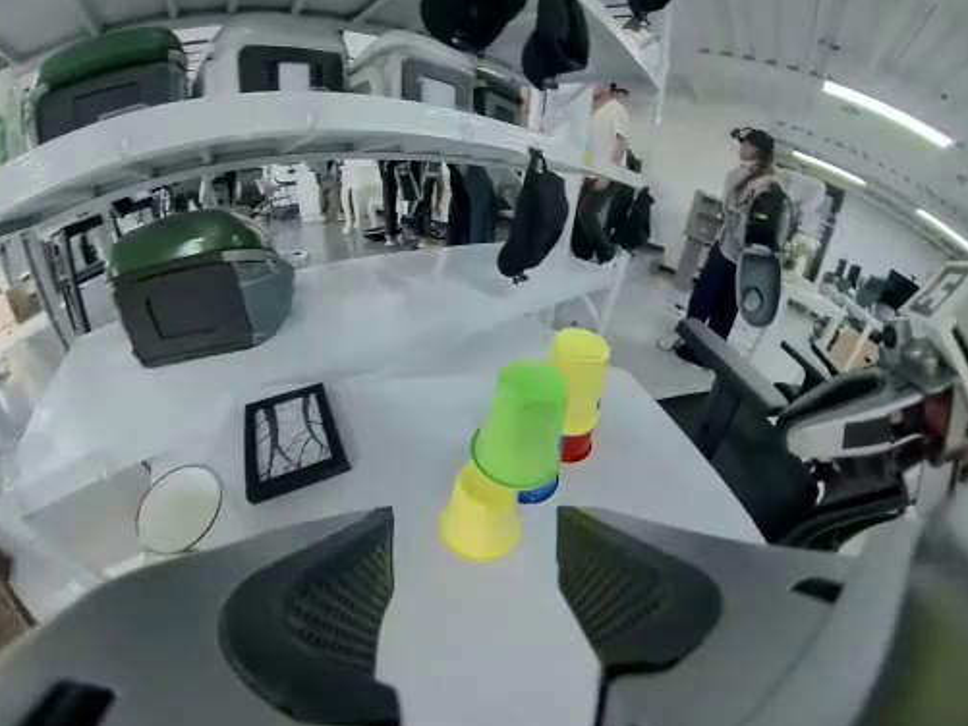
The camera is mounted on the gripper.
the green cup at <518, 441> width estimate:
5.1 cm.
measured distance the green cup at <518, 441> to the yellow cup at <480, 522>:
7.5 cm.
